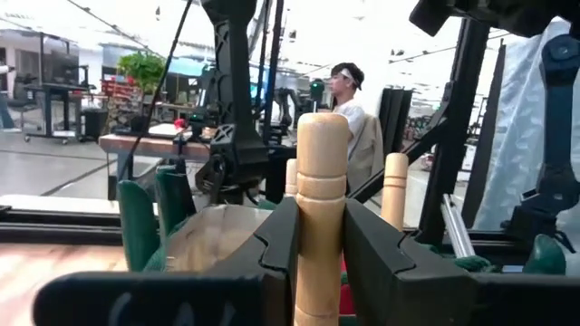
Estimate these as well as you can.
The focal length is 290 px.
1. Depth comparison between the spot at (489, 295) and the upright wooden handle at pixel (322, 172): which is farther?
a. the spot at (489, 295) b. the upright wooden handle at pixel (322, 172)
b
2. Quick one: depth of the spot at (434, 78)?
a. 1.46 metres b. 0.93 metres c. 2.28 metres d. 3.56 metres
d
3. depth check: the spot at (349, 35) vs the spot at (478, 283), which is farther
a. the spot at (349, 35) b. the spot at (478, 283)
a
